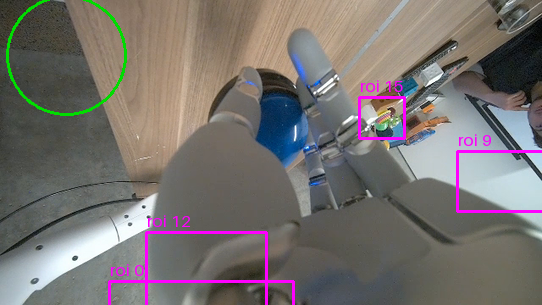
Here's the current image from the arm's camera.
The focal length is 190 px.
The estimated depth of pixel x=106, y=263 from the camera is 72.9 cm.
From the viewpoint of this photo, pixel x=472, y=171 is 169.4 cm away.
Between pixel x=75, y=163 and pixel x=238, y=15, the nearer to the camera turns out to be pixel x=238, y=15.
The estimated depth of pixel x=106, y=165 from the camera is 85.8 cm.
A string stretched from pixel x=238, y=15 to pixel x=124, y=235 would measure 47.1 cm.
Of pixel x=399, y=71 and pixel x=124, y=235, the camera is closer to pixel x=124, y=235.
